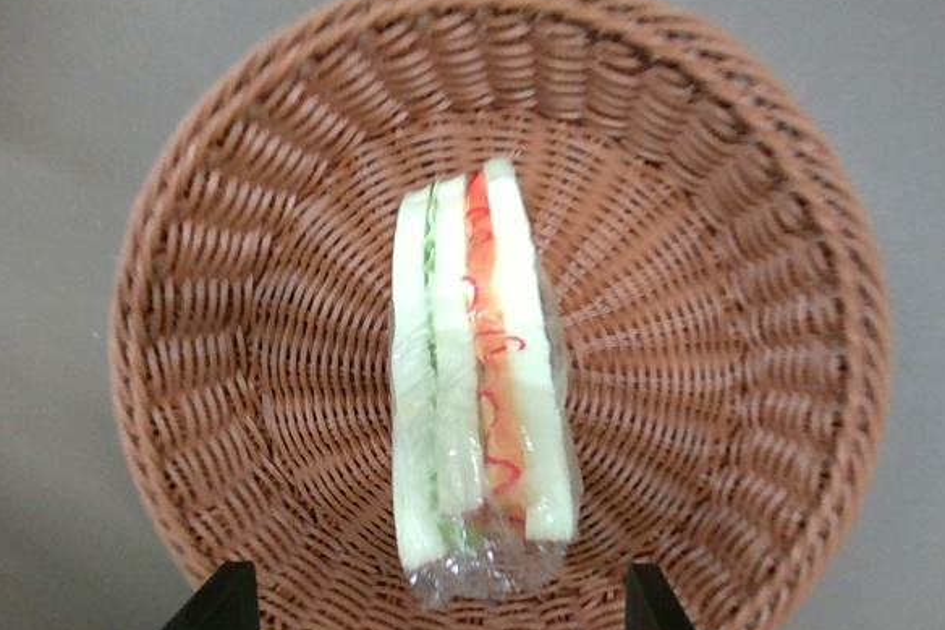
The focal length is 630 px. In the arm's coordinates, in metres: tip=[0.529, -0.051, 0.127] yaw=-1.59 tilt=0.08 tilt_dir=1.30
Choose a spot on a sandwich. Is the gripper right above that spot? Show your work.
Sandwich: pixel (481, 383)
Where the gripper would land: (450, 559)
Gap right in the image ≈ 0.008 m
Gap up in the image ≈ 0.046 m
Image right, in the arm's axes = (cos(yaw), sin(yaw)) = (cos(-1.59), sin(-1.59)) = (-0.019, -1.000)
Image up, in the arm's axes = (-sin(yaw), cos(yaw)) = (1.000, -0.019)
Move = gap right × image right + gap up × image up = 0.008 × (-0.019, -1.000) + 0.046 × (1.000, -0.019) = (0.046, -0.009) m
Goal = tip + move = (0.529, -0.051) + (0.046, -0.009) = (0.575, -0.060) m
Distance to move = √(0.046² + (-0.009)²) = 0.047 m
Lined up (within 0.02 m)? 0.047 ≥ 0.02, so no
